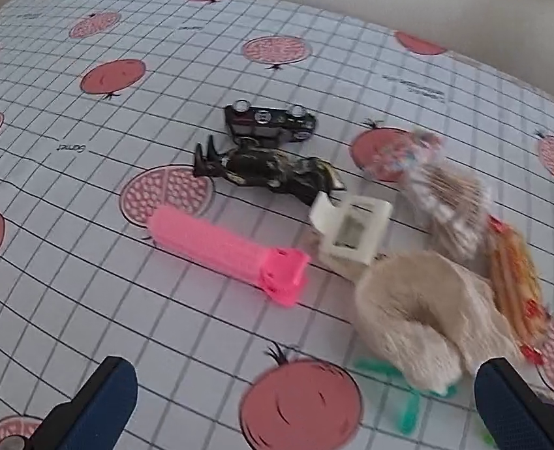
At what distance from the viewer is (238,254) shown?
24.5 centimetres

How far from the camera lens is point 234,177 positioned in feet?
0.913

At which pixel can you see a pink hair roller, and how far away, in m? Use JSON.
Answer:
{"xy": [228, 252], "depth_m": 0.247}

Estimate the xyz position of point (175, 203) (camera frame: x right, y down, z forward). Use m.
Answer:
(-0.076, -0.016, 0.295)

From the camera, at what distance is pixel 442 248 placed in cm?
26.6

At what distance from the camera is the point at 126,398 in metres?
0.096

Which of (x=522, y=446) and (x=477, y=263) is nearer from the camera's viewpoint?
(x=522, y=446)

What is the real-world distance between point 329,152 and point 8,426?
0.322m

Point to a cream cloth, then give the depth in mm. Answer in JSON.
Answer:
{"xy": [427, 314], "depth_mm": 213}

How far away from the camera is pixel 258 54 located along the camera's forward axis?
408 mm

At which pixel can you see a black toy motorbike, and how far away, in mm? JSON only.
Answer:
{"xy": [267, 170], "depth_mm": 279}

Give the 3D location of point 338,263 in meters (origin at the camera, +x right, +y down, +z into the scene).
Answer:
(0.039, 0.025, 0.252)

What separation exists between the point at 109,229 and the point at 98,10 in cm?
40.1

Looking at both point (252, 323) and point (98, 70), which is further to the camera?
point (98, 70)

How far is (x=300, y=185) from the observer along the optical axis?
10.83 inches

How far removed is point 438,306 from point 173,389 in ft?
0.535

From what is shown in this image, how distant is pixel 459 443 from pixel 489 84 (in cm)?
39.0

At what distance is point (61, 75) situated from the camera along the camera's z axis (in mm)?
392

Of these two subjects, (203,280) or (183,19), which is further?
(183,19)

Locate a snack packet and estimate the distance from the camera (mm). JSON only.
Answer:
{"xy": [518, 284], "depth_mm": 228}

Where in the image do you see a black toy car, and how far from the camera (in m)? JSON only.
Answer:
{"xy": [270, 121], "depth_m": 0.305}

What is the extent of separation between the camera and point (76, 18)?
18.71 inches

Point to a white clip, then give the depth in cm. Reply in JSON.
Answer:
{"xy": [352, 229], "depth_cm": 25.8}
